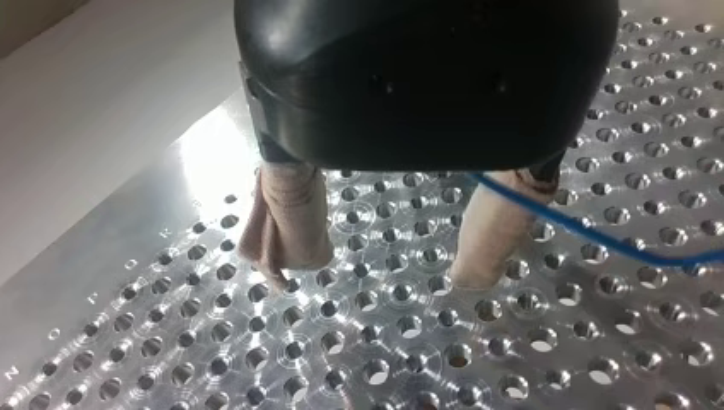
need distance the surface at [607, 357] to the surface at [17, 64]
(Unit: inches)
approx 88.7 inches
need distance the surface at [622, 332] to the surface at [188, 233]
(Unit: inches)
approx 7.1 inches
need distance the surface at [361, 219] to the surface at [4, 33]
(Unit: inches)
approx 89.4 inches
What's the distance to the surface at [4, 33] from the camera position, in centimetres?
191.4 centimetres.
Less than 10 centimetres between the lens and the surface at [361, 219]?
No.
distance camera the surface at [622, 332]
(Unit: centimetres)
About 16.9 centimetres from the camera.
